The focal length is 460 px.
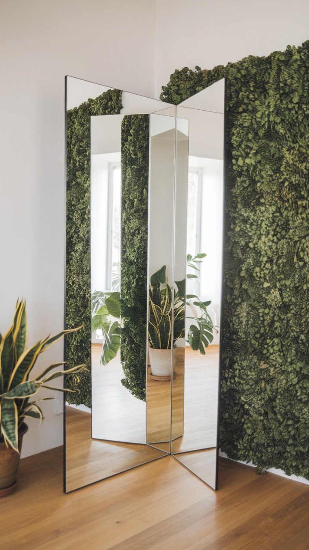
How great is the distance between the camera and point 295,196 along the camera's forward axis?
253 centimetres

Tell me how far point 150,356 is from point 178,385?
25 cm

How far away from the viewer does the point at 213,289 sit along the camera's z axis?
261cm

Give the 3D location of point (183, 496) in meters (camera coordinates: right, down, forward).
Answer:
(0.15, 1.17, 2.44)

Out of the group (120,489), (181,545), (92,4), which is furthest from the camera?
(92,4)

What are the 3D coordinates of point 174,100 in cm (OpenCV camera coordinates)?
(13, -117, 310)

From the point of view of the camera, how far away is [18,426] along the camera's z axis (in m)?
2.44

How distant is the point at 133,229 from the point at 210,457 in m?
1.39

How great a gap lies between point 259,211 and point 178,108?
0.79 meters

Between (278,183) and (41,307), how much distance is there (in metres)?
1.59

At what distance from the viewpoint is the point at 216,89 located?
8.14 feet

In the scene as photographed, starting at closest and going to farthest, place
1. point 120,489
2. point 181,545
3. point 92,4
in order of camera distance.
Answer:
point 181,545 < point 120,489 < point 92,4

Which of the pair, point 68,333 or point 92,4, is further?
point 92,4

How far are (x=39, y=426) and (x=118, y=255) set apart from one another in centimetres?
117

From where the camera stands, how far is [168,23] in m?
3.34

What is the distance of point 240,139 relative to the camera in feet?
8.75

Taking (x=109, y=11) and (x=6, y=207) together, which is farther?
(x=109, y=11)

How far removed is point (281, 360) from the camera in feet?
8.56

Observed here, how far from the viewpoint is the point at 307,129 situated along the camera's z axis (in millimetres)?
2472

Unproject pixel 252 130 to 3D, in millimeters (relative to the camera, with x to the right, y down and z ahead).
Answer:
(555, -819, 2625)

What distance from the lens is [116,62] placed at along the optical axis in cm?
319

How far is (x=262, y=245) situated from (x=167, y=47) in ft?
5.69
